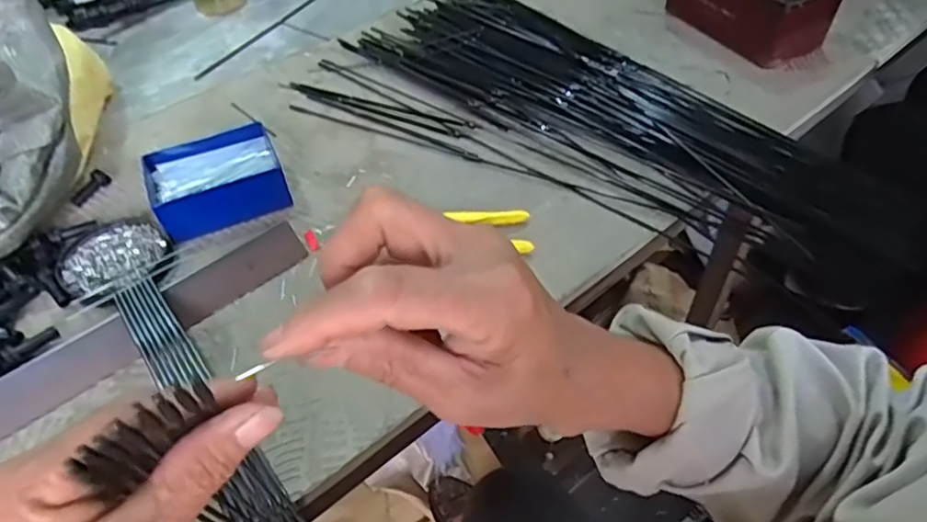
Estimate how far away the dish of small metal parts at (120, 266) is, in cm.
50.5
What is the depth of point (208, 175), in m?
0.52
